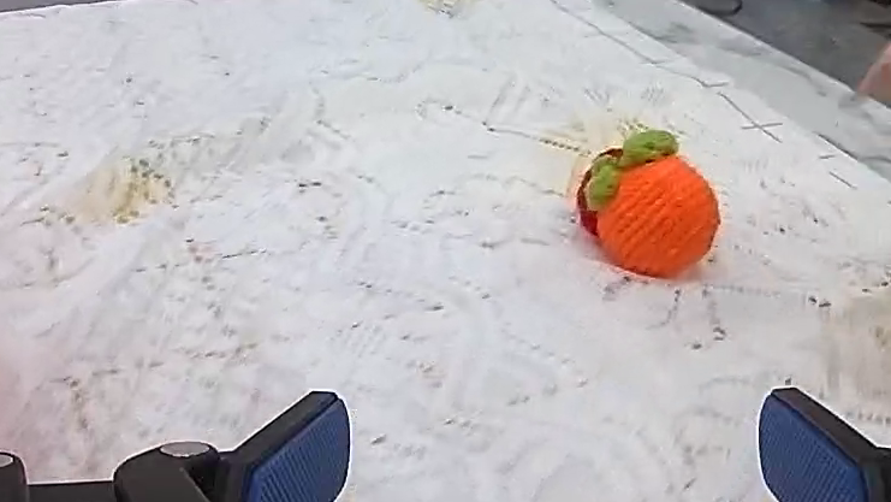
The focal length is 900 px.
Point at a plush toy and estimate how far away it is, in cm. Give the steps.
Position in the image: (653, 211)
Edge pixels: (607, 151), (690, 265)
Apparent size = sqrt((690 - 607)^2 + (265 - 151)^2) = 141 px
Actual size: about 4.8 cm
Depth = focal length * actual size / apparent size = 900 * 4.8 / 141 = 30.6 cm
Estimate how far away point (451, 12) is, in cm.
53.6
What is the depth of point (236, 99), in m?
0.376
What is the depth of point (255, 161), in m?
0.332
